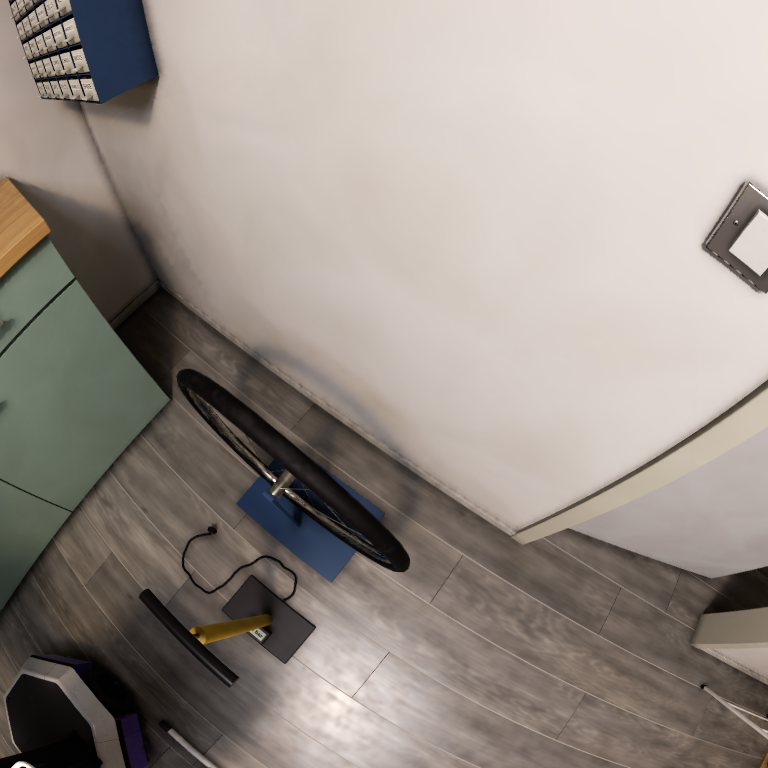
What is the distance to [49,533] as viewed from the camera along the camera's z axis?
1036 millimetres

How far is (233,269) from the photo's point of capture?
3.385 feet

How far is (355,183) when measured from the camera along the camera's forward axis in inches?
21.20

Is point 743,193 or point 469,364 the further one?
point 469,364

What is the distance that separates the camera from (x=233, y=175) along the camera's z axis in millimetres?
696

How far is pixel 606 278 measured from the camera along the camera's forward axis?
15.93 inches

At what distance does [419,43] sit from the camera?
0.316m

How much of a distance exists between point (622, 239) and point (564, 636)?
1226 millimetres

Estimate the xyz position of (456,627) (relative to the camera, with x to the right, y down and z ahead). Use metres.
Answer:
(0.221, 0.743, 1.052)

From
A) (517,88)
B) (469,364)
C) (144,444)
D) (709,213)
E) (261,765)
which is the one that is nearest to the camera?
(709,213)

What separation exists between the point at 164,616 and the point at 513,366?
2.372 ft

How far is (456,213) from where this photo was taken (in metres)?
0.476

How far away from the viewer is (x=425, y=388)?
864 mm

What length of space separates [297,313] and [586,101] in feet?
2.705

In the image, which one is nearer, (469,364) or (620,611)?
(469,364)

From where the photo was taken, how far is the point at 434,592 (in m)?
1.107

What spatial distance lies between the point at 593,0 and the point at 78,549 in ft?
5.956

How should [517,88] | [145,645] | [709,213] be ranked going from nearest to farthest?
[709,213]
[517,88]
[145,645]

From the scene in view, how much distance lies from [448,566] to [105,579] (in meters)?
1.178

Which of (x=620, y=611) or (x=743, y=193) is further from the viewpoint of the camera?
(x=620, y=611)

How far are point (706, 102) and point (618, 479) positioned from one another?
25.21 inches

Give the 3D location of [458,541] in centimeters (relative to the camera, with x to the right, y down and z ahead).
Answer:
(23.6, 50.0, 118.8)

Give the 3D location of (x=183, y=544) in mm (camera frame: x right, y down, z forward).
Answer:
(-661, 529, 1133)
